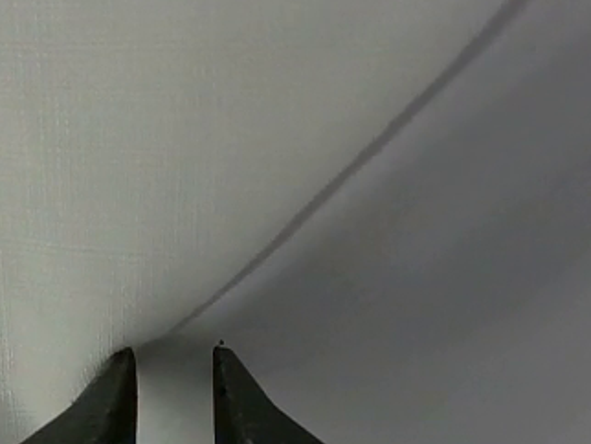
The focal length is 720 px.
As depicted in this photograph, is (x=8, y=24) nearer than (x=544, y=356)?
Yes

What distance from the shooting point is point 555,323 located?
0.479 feet

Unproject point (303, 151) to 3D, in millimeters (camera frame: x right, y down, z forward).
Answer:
(1, -13, 134)

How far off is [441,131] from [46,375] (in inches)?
3.66

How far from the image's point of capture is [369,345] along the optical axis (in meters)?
0.145

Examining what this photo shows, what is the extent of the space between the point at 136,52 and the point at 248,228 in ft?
0.127

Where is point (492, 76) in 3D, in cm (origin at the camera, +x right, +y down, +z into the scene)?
(3.3, -2.5, 13.2)

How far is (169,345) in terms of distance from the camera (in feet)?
0.473

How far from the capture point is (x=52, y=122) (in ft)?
0.432

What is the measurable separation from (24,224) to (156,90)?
38 mm

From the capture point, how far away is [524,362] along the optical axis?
5.83 inches

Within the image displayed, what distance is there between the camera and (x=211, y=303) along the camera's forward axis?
5.60 inches

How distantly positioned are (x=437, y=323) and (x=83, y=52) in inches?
3.34

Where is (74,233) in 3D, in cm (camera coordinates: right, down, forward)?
(-4.4, 0.2, 13.7)

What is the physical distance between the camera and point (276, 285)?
0.141 metres

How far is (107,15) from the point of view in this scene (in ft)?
0.416

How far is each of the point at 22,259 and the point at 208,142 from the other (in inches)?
1.76

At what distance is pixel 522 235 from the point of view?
0.141m
